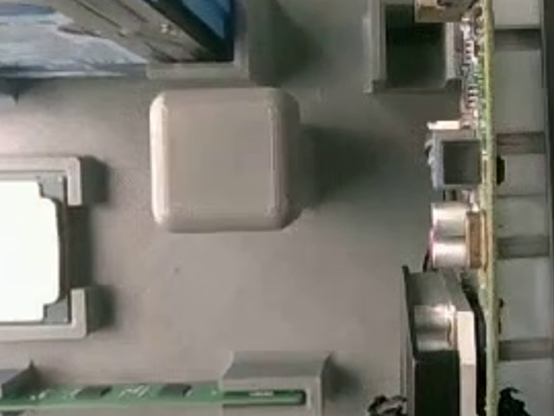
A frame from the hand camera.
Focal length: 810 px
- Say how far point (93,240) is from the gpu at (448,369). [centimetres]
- Approx. 20.2 centimetres.
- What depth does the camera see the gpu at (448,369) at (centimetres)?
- Approx. 13.1 centimetres.
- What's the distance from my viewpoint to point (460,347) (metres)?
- Approx. 0.133 metres.
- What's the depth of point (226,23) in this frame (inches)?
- Approx. 10.3 inches.
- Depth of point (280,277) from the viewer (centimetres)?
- Approx. 30.2 centimetres.
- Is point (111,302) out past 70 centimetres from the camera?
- No.
